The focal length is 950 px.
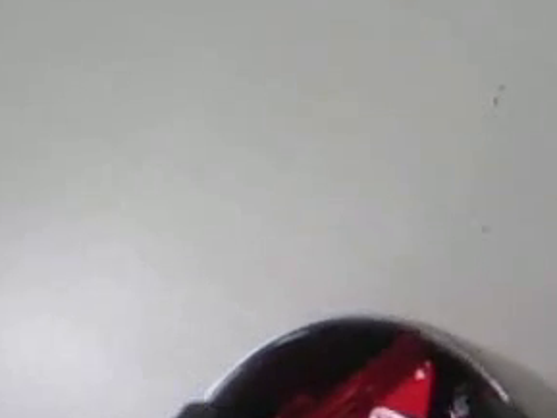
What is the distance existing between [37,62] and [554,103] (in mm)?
184

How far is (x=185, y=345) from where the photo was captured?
26.3cm

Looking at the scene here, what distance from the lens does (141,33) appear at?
0.315 meters

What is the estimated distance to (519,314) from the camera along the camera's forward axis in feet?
0.720

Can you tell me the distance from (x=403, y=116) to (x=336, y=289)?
0.050m

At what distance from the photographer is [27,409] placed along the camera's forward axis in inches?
11.14

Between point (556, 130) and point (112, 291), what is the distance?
135mm

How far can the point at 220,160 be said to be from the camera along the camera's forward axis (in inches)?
11.04

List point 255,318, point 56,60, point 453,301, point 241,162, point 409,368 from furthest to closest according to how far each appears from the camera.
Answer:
point 56,60 → point 241,162 → point 255,318 → point 453,301 → point 409,368

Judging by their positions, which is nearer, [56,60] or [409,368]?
[409,368]

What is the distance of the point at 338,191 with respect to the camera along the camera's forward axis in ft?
0.841

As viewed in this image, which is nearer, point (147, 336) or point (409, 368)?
point (409, 368)

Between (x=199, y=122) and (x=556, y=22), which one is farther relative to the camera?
(x=199, y=122)

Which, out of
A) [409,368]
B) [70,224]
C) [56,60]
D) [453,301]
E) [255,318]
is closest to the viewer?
[409,368]

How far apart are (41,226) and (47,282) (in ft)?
0.066

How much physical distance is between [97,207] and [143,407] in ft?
0.222

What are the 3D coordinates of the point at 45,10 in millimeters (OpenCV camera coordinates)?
(-81, -70, 343)

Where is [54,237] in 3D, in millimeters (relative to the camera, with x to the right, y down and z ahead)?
(-69, 9, 302)

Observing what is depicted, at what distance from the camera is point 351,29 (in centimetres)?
27.3

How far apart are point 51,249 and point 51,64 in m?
0.069

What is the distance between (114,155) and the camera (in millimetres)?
302

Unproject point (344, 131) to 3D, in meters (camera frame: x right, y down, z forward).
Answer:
(0.018, -0.021, 0.262)

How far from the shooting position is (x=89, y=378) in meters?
0.276
